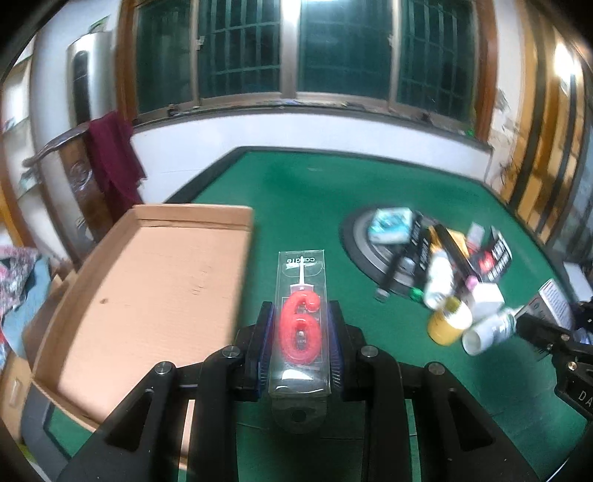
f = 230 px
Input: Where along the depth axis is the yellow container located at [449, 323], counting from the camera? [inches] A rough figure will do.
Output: 7 in
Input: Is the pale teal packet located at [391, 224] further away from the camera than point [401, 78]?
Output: no
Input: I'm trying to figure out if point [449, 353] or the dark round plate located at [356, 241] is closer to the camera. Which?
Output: point [449, 353]
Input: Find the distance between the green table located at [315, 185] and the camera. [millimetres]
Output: 443 mm
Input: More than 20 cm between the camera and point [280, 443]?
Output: no
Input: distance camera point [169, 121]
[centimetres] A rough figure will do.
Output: 113 cm
